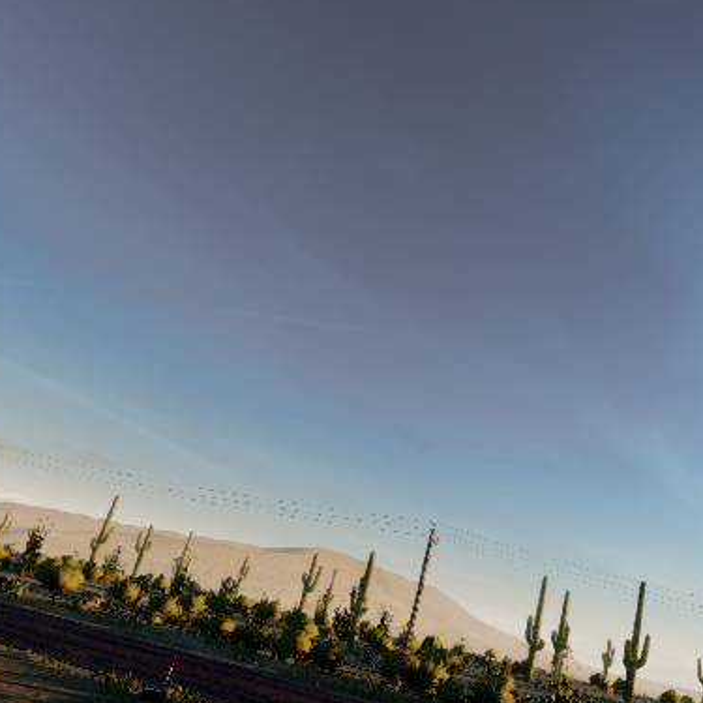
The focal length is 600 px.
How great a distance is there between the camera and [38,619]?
25906 mm

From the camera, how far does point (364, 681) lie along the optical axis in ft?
84.5

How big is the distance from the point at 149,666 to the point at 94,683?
13.6 feet

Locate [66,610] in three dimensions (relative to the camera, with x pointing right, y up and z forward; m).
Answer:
(-14.58, -13.88, 31.45)

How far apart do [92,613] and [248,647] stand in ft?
28.2

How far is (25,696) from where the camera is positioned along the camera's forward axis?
14.1 metres

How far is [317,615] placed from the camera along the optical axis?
232 feet

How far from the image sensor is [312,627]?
146 feet

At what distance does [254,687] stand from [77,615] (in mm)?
14355

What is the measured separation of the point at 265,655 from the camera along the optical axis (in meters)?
30.0

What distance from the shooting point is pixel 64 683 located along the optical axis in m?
15.8

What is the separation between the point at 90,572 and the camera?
189 feet

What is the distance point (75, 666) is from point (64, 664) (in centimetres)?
101

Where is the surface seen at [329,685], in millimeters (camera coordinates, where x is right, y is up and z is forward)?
(-942, -15162, 25109)

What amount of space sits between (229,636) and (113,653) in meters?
8.70

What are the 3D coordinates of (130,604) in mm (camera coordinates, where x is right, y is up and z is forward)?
(-15128, -18165, 41647)

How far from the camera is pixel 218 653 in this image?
27.5 meters
